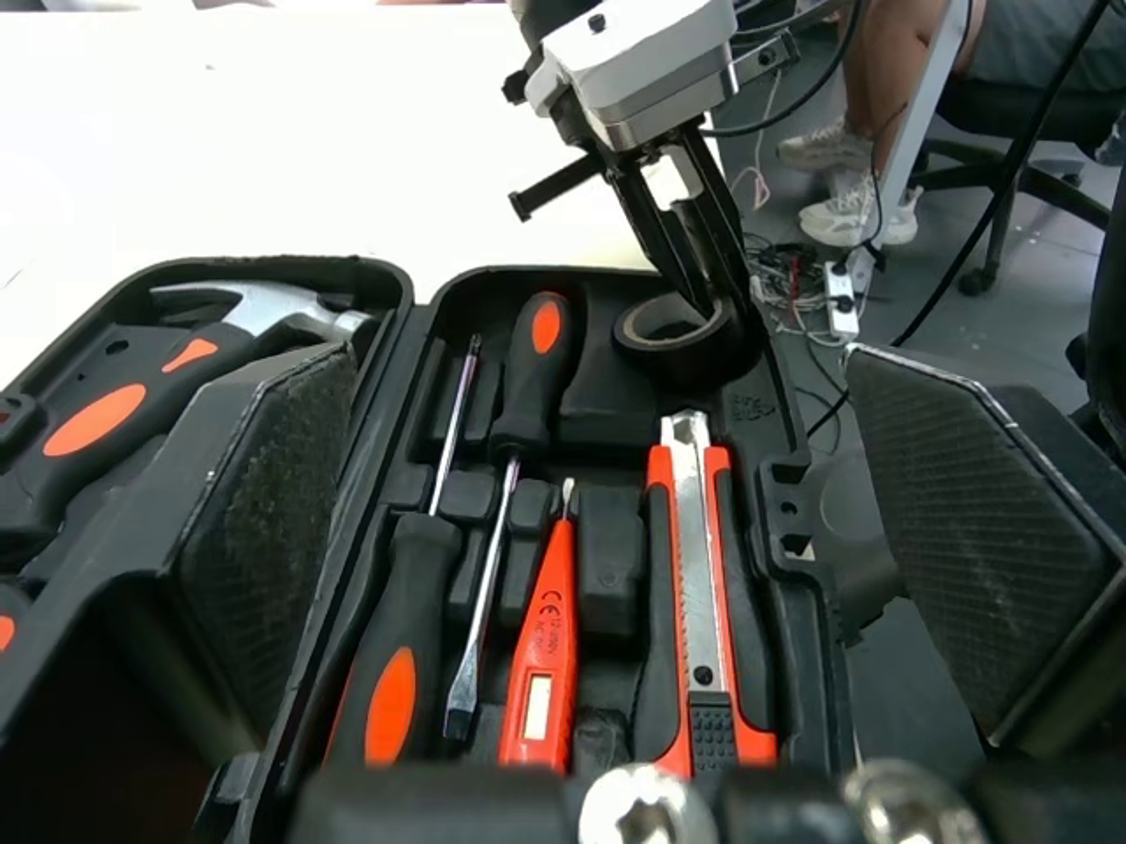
Left/right direction to push the larger black-and-orange screwdriver seen at (384, 725) to the orange-and-black utility knife seen at (694, 730): right.
Taking the black tape roll seen at (694, 352) as reference, the larger black-and-orange screwdriver seen at (384, 725) appears on the left side in the photo.
The depth of the black tape roll seen at (694, 352) relative to the orange-and-black utility knife seen at (694, 730), from the camera's perspective: farther.
Sliding the black tape roll seen at (694, 352) over to the small orange-handled screwdriver seen at (546, 660) would move it in the image in this vertical direction: down.
The displacement taking the larger black-and-orange screwdriver seen at (384, 725) to the small orange-handled screwdriver seen at (546, 660), expressed in the camera's left/right, up/down and forward/back, is 4 cm to the right, 1 cm up and 2 cm forward.
In image terms, the vertical direction the black tape roll seen at (694, 352) must move to reach the orange-and-black utility knife seen at (694, 730) is down.
